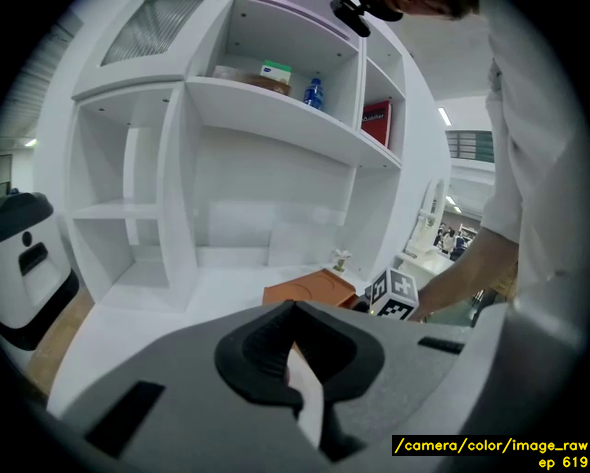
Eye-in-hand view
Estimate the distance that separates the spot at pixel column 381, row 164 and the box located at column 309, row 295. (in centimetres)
About 55.5 cm.
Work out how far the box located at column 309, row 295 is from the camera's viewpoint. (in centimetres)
About 35.5 cm.
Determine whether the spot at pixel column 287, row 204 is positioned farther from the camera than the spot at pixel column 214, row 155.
Yes.
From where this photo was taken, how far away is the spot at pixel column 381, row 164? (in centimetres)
About 46.6 cm.
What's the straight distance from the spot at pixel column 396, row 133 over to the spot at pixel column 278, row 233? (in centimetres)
About 65.6 cm.
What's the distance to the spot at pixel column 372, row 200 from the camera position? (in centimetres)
About 57.3 cm.
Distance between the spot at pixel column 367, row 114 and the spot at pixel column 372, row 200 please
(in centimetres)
About 40.4 cm.
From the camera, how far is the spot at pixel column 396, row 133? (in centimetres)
About 42.3 cm.
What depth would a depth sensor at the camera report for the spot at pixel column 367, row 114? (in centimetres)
About 47.1 cm.
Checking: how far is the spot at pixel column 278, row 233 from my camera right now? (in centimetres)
About 56.3 cm.
